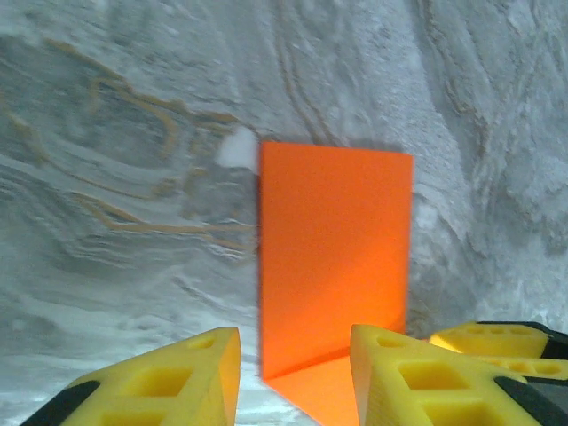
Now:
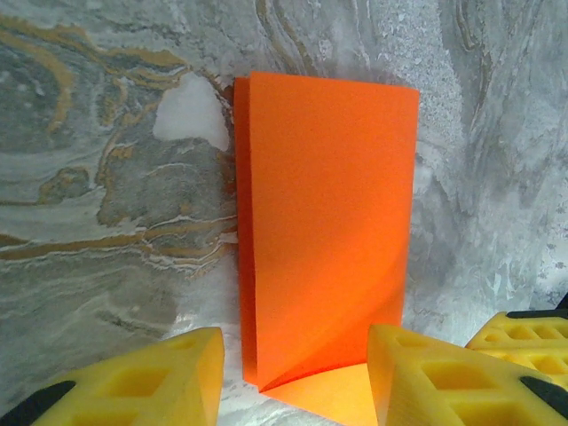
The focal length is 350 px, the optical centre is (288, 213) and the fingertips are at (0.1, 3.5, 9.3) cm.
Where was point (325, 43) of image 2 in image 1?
[334, 109]
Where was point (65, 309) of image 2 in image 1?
[155, 270]
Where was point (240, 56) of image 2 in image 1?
[274, 116]
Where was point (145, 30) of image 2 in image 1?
[217, 102]
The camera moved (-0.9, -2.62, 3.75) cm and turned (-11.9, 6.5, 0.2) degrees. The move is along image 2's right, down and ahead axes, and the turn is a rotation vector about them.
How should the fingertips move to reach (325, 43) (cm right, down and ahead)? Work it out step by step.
Match in image 1: (334, 109)
Lens distortion: small
Corrected for the turn = (334, 109) rotated by (11.9, -6.5, -0.2) degrees = (296, 25)
Shift in x = 296 − 325 = -29 px
Pixels from centre = 296 − 288 = 8 px
Depth = (focal length × move right − pixels from centre × move ahead) / shift = (350 × (-0.9) − 8 × 3.75) / (-29) = (-315 − 30) / (-29) = -345 / (-29) = 11.9 cm
Right of the camera = (x − centre x) × depth / focal length = (325 − 288) × 11.9 / 350 = 1.3 cm
Down from the camera = (y − centre y) × depth / focal length = (43 − 213) × 11.9 / 350 = -5.8 cm
Offset = (right, down, depth) − fingertips = (1.3, -5.8, 11.9) − (0.1, 3.5, 9.3) = (1.2, -9.3, 2.6) cm
If I closed now, would that point be between the fingertips? no
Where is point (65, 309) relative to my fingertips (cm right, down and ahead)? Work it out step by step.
Match in image 1: (155, 270)
Lens distortion: small
Corrected for the turn = (155, 270) rotated by (11.9, -6.5, -0.2) degrees = (109, 198)
Shift in y = 198 − 309 = -111 px
Pixels from centre = 198 − 213 = -15 px
Depth = (focal length × move down − pixels from centre × move ahead) / shift = (350 × (-2.62) − (-15) × 3.75) / (-111) = (-917 − (-56.25)) / (-111) = -860.75 / (-111) = 7.8 cm
Right of the camera = (x − centre x) × depth / focal length = (65 − 288) × 7.8 / 350 = -5.0 cm
Down from the camera = (y − centre y) × depth / focal length = (309 − 213) × 7.8 / 350 = 2.1 cm
Offset = (right, down, depth) − fingertips = (-5.0, 2.1, 7.8) − (0.1, 3.5, 9.3) = (-5.1, -1.4, -1.5) cm
If I closed now, would that point be between the fingertips? no
